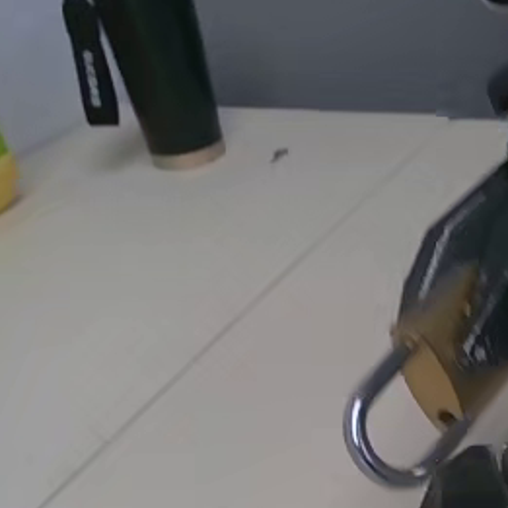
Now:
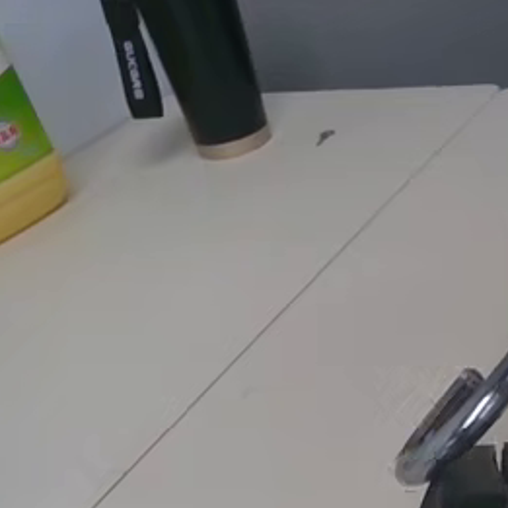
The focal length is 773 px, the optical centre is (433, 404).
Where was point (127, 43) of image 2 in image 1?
[86, 52]
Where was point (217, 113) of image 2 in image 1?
[172, 125]
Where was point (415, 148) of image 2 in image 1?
[363, 169]
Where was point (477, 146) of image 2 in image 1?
[422, 171]
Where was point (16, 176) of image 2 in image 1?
out of view
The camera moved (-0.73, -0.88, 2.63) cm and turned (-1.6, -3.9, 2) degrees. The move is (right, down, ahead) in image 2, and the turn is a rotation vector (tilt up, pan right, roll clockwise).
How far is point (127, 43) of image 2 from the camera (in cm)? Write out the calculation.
Same point in image 1: (86, 52)
Lens distortion: too large to triangulate
Depth ≈ 60.1 cm
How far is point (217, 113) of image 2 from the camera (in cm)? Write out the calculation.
Same point in image 1: (172, 125)
Lens distortion: small
Without the rotation = (172, 125) rotated by (1.6, 3.9, -2) degrees = (217, 115)
Parallax in y = 115 − 113 = 2 px, too small to triangulate
Depth ≈ 62.7 cm
